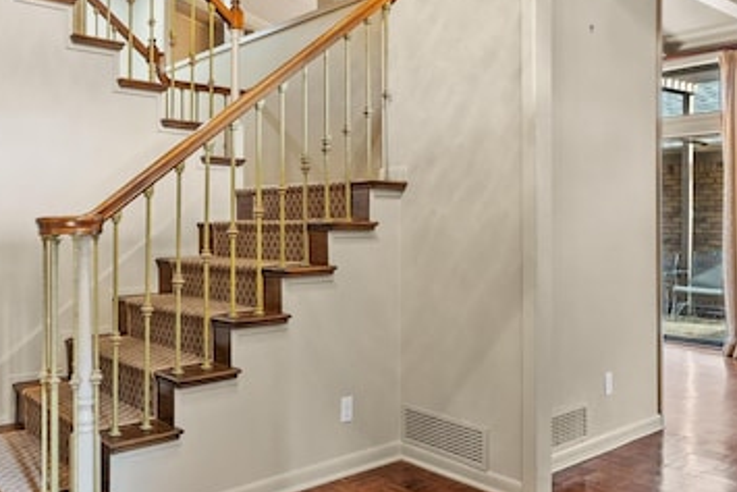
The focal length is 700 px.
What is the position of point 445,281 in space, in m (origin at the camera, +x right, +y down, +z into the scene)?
(0.34, 0.16, 3.28)

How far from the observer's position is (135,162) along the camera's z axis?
144 inches

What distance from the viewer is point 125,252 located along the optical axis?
3699 mm

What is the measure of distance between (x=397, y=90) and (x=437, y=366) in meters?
1.35

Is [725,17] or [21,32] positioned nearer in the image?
[21,32]

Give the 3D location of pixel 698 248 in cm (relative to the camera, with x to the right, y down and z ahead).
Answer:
(307, 2, 713)

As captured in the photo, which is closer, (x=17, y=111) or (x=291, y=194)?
(x=17, y=111)

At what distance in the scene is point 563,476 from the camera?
132 inches

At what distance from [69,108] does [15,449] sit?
1.67m

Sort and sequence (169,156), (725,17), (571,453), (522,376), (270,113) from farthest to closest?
(725,17), (270,113), (571,453), (522,376), (169,156)

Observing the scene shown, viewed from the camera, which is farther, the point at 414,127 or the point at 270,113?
the point at 270,113

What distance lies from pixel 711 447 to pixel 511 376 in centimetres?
153

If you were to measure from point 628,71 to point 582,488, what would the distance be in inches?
86.1

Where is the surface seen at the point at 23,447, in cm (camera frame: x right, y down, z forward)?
(-151, 89, 288)

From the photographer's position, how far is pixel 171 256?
152 inches

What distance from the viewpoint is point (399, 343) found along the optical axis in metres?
3.46

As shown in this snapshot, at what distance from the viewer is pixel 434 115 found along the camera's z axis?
3.32 m

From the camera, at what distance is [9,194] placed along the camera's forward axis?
3173 mm

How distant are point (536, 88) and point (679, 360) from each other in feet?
14.0

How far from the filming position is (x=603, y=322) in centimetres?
379

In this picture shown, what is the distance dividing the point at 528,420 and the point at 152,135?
237cm

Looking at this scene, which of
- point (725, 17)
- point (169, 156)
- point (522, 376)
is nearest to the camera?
point (169, 156)

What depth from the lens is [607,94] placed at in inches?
151
